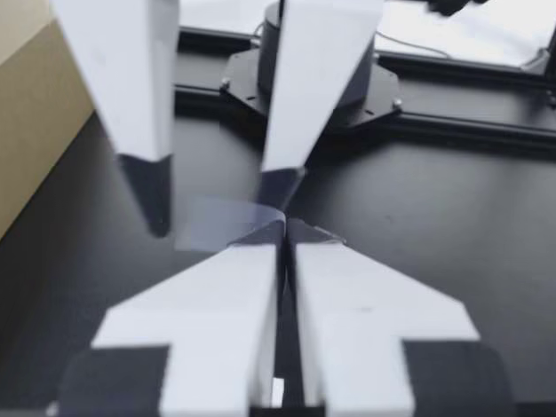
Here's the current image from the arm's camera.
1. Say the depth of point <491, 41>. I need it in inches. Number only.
31
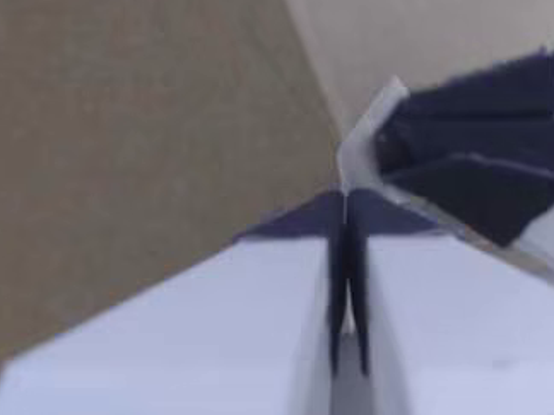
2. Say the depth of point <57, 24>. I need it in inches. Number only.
9
